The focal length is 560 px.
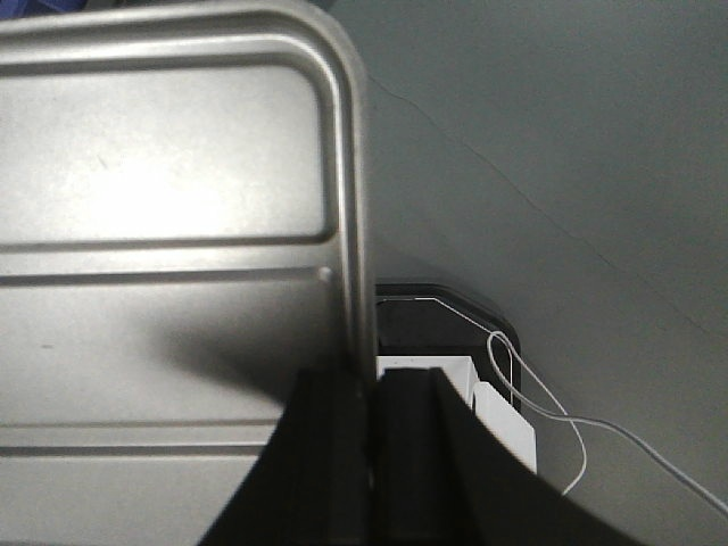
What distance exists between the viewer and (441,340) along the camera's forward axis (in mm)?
929

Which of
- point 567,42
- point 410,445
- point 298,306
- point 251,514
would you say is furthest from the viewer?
point 567,42

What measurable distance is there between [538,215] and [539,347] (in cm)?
21.8

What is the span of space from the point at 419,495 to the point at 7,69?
105 millimetres

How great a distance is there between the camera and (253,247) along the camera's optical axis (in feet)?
0.381

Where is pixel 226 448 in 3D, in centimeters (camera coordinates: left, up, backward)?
(3.4, -4.7, -13.8)

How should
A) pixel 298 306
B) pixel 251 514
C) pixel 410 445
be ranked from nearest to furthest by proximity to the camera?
pixel 251 514 < pixel 410 445 < pixel 298 306

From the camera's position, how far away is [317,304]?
0.391 feet

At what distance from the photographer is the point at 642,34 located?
3.458ft

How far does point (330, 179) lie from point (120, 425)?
8.3 centimetres

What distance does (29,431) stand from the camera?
139 millimetres

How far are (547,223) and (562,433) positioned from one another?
0.396 meters

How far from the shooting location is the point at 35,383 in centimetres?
13.3

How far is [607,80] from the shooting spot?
0.992m

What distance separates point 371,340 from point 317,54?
0.188 feet

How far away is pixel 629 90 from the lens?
97.9cm

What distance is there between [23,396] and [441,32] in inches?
41.39

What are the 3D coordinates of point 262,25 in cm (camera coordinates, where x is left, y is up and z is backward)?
(1.8, 4.0, -9.7)

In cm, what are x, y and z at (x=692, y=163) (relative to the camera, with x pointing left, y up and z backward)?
(-57.7, 16.2, -100.2)

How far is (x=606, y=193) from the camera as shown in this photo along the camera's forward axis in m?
0.940

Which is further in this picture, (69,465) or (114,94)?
(69,465)

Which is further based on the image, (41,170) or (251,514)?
(41,170)

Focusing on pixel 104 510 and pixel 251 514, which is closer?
pixel 251 514
